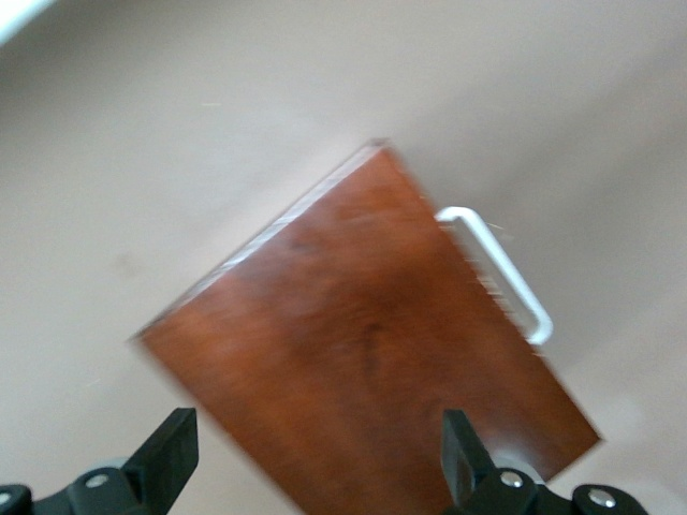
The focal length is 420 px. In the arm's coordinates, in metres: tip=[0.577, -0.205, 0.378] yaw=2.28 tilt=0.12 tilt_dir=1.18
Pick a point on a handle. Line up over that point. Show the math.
Handle: pixel (499, 274)
Spot straight below the gripper: (322, 296)
Error right in the picture: about 0.178 m
Error up in the picture: about -0.003 m
Picture right, in the arm's axes = (cos(yaw), sin(yaw)) = (cos(2.28), sin(2.28)) = (-0.651, 0.759)
Picture up, in the arm's axes = (-sin(yaw), cos(yaw)) = (-0.759, -0.651)
Move = error right * picture right + error up * picture up = 0.178 * (-0.651, 0.759) + (-0.003) * (-0.759, -0.651) = (-0.114, 0.137) m
Goal = tip + move = (0.577, -0.205) + (-0.114, 0.137) = (0.463, -0.068) m
Distance to move = sqrt((-0.114)^2 + 0.137^2) = 0.178 m
Lined up before moving (within 0.02 m)? 0.178 >= 0.02, so no
